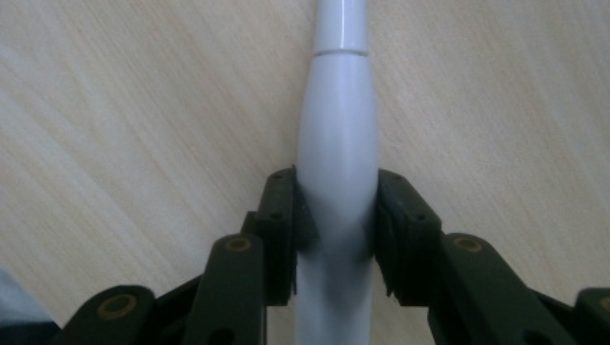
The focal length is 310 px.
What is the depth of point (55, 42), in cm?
10.2
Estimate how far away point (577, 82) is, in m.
0.108
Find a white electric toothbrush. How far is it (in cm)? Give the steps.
Location: (338, 151)
Endpoints: (297, 172), (377, 172)
Apparent span = 377 - 297 = 80 px
Actual span ~ 2.2 cm
Depth = focal length * actual span / apparent span = 310 * 2.2 / 80 = 8.5 cm
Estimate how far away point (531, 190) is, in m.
0.117
